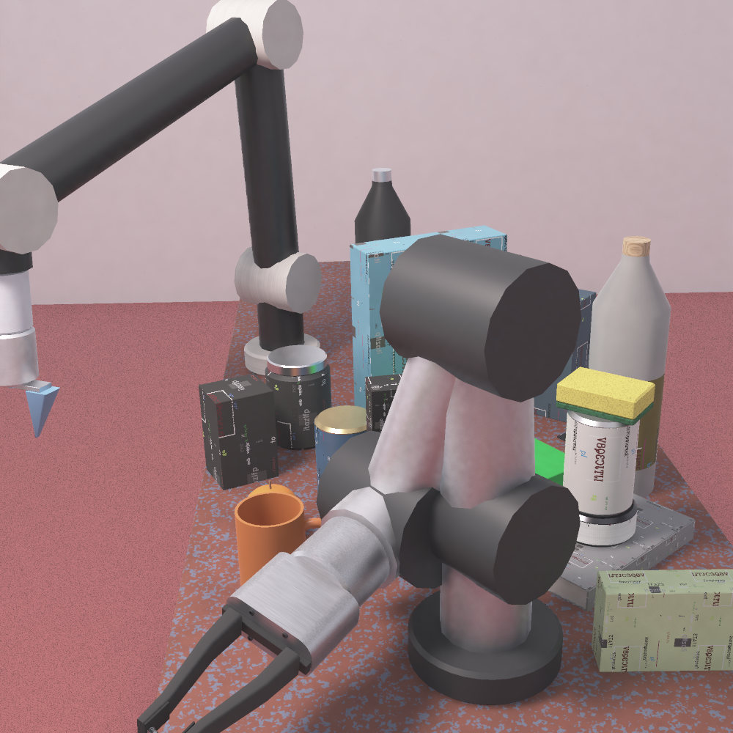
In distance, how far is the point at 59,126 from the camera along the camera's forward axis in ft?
3.819

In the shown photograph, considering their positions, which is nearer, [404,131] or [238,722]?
[238,722]

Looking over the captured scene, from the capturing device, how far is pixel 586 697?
2.872 ft

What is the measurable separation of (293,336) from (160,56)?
97.87 inches

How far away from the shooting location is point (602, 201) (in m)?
3.889

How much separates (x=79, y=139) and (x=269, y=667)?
68.9cm

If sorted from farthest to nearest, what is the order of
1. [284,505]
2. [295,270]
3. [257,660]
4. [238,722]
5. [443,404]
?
[295,270] → [284,505] → [257,660] → [238,722] → [443,404]

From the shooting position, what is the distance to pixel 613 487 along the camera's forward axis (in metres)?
1.025

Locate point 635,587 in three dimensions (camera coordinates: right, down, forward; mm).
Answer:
(239, 197, 881)

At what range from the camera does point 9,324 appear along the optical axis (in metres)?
1.121

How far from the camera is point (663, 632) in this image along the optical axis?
2.913 feet

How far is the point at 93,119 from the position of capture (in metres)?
1.175

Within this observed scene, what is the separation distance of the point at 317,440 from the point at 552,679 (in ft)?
1.330

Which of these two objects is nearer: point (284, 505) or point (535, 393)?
point (535, 393)

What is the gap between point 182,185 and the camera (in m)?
3.883

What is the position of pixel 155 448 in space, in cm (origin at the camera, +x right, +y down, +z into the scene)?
(-60.5, 23.6, 283.0)

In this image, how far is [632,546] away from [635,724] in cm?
24.4
